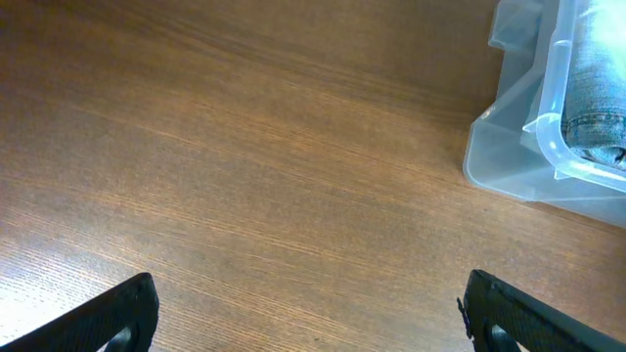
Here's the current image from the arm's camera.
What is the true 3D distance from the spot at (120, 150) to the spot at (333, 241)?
approximately 9.0in

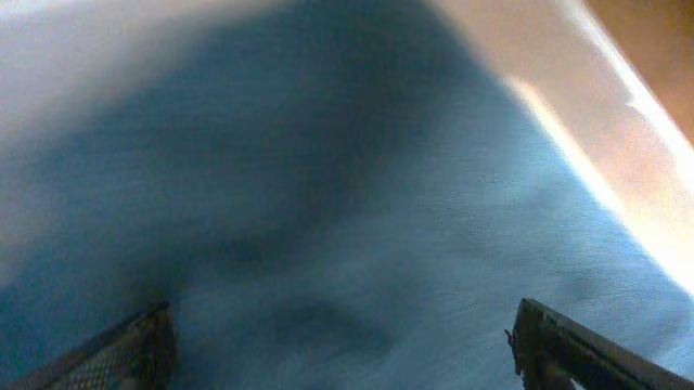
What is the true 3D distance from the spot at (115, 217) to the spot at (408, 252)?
approximately 3.5in

